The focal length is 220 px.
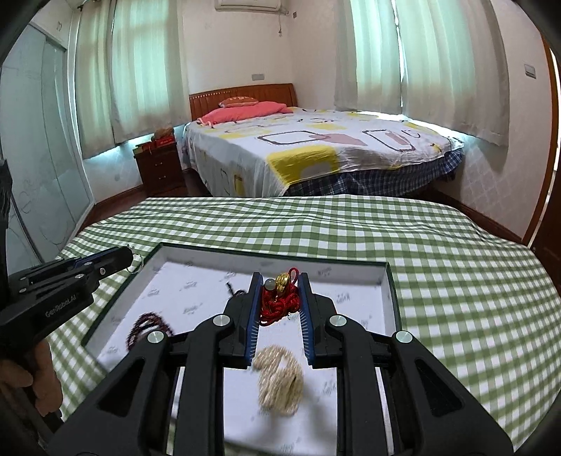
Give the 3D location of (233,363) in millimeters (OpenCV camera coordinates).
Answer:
(-16, 46, 61)

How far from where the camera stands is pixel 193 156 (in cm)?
168.1

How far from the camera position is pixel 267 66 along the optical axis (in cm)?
223.8

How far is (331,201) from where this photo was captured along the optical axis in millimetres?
469

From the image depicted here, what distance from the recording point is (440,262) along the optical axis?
26.2 centimetres

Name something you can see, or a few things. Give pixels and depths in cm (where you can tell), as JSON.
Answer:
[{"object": "cream bead strand", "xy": [281, 379]}, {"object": "shallow dark-rimmed box", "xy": [389, 281], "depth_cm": 21.3}, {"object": "dark red bead bracelet", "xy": [147, 328]}]

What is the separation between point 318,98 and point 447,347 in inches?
103.40

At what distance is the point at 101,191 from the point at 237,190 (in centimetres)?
226.9

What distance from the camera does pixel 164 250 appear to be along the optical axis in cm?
31.1

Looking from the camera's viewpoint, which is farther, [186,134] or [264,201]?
[186,134]

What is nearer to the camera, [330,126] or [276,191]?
[276,191]

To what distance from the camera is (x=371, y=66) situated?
133.7cm

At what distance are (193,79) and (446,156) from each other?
2.552 meters

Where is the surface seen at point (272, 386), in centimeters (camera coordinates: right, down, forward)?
(-0.8, 14.2, 15.4)

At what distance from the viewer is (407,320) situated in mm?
198

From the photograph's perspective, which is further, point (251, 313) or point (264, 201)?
point (264, 201)

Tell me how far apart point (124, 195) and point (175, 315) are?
2.547 m

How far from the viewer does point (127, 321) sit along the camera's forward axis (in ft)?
0.708
